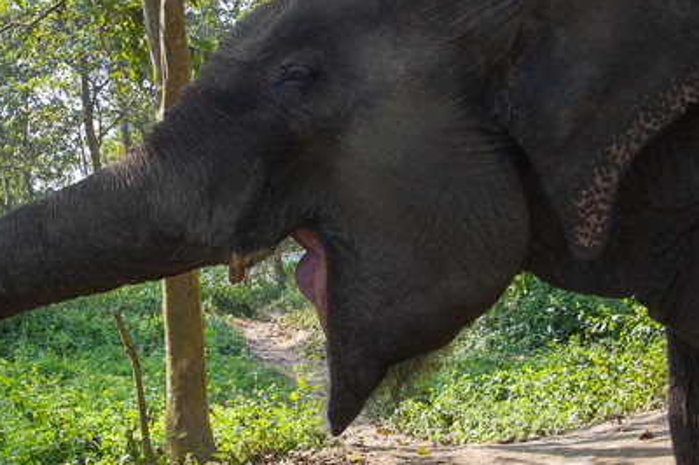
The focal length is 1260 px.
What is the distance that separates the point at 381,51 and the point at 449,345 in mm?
657

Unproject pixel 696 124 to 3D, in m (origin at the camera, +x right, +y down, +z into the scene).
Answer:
(0.68, -0.21, 2.51)

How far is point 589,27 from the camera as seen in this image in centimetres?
251

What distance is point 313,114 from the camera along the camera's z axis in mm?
2644

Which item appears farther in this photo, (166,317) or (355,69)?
(166,317)

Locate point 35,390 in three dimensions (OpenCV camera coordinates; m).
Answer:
(-3.01, 1.51, 11.89)

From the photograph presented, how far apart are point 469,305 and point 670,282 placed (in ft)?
1.41

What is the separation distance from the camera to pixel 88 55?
2867cm

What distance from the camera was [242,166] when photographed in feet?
8.80

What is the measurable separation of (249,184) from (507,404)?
9.41 m

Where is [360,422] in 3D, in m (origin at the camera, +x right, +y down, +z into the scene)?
(0.11, 1.89, 12.49)

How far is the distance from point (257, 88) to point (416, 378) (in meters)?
0.75

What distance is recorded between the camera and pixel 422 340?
2605 mm

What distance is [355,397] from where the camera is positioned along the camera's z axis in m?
2.66

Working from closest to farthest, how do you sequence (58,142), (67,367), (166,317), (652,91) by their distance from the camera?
(652,91), (166,317), (67,367), (58,142)

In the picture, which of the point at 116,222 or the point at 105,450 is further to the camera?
the point at 105,450

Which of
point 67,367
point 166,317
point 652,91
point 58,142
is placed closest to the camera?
point 652,91

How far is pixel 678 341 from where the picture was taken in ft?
10.0

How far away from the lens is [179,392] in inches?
335

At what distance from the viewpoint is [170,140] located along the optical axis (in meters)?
2.75

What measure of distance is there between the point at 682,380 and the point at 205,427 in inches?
232

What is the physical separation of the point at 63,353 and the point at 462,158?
1484 cm

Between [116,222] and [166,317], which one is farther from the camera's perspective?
[166,317]
